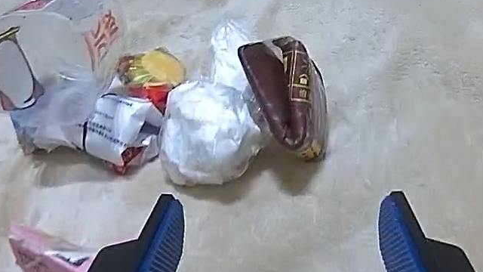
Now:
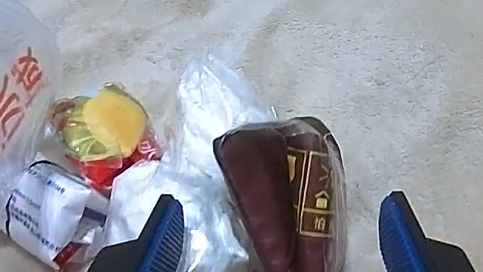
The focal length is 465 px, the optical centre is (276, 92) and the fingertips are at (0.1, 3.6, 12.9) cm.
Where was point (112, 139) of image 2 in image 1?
[164, 76]
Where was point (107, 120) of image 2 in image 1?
[159, 66]
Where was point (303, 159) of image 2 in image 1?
[291, 56]
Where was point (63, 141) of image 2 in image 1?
[127, 80]
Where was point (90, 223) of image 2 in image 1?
[148, 131]
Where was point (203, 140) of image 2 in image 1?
[228, 65]
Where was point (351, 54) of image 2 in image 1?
[332, 22]
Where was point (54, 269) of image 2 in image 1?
[119, 166]
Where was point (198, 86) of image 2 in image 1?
[224, 37]
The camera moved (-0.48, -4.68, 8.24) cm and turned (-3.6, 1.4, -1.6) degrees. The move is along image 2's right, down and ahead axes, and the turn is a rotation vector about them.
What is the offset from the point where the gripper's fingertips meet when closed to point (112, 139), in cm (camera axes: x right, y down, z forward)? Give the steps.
Same point in image 1: (164, 76)
Lens distortion: small
With the camera's turn undone = (164, 76) rotated by (3.6, -1.4, 1.6) degrees = (152, 43)
Shift in y = 43 − 139 = -96 px
Pixels from centre = 43 − 92 = -49 px
Depth = (focal length × move down − pixels from centre × move ahead) / shift = (465 × (-4.68) − (-49) × 8.24) / (-96) = (-2176.2 − (-403.76)) / (-96) = -1772.44 / (-96) = 18.5 cm
Right of the camera ≈ -6.8 cm
Down from the camera ≈ 2.0 cm
From the fingertips = (right, down, depth) − fingertips = (-6.8, 2.0, 18.5) − (0.1, 3.6, 12.9) = (-6.9, -1.6, 5.6) cm
Would the fingertips close on that exact spot? no
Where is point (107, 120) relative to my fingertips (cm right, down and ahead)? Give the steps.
Same point in image 1: (159, 66)
Lens distortion: small
With the camera's turn undone = (159, 66) rotated by (3.6, -1.4, 1.6) degrees = (147, 33)
Shift in y = 33 − 120 = -87 px
Pixels from centre = 33 − 92 = -59 px
Depth = (focal length × move down − pixels from centre × move ahead) / shift = (465 × (-4.68) − (-59) × 8.24) / (-87) = (-2176.2 − (-486.16)) / (-87) = -1690.04 / (-87) = 19.4 cm
Right of the camera ≈ -7.4 cm
Down from the camera ≈ 1.2 cm
From the fingertips = (right, down, depth) − fingertips = (-7.4, 1.2, 19.4) − (0.1, 3.6, 12.9) = (-7.5, -2.4, 6.5) cm
Would the fingertips close on that exact spot? no
